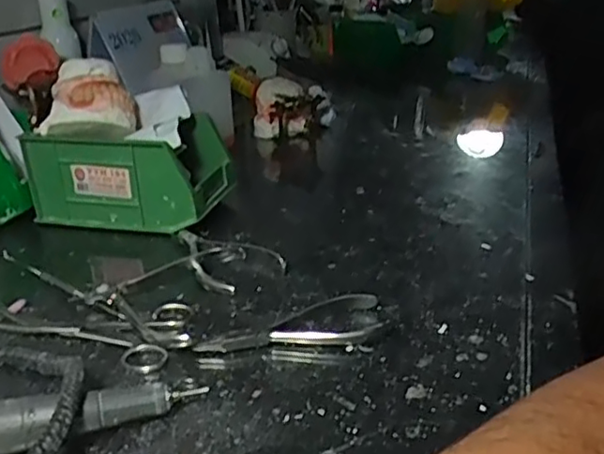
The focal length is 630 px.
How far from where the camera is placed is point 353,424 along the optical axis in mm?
335

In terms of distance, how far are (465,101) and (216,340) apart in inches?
43.73

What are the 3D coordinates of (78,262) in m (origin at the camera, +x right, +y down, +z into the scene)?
(-0.220, 0.035, 0.621)

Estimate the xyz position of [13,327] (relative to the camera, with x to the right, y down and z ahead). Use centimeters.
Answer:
(-19.7, 6.9, 43.0)

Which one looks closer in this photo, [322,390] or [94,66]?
[322,390]

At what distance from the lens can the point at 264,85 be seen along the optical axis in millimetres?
851

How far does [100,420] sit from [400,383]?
16.6cm

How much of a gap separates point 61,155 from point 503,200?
41.6 cm

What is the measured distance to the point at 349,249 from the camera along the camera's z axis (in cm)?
52.5

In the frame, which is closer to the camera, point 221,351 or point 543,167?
point 221,351

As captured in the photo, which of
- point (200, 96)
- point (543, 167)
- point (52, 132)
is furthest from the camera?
point (200, 96)

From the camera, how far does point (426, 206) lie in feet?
1.988

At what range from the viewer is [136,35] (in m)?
0.945

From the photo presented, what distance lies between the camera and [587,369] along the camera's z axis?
27.5 centimetres

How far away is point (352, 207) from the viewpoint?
0.609m

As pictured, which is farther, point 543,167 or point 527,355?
point 543,167

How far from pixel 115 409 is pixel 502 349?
0.230m

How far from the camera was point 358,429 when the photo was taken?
33.2 cm

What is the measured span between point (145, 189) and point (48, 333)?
0.175m

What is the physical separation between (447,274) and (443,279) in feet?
0.034

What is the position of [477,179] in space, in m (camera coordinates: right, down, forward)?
(0.186, -0.050, 0.665)

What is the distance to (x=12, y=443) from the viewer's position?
12.32 inches

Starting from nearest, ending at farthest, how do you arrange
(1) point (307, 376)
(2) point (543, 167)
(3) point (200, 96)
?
(1) point (307, 376) → (2) point (543, 167) → (3) point (200, 96)
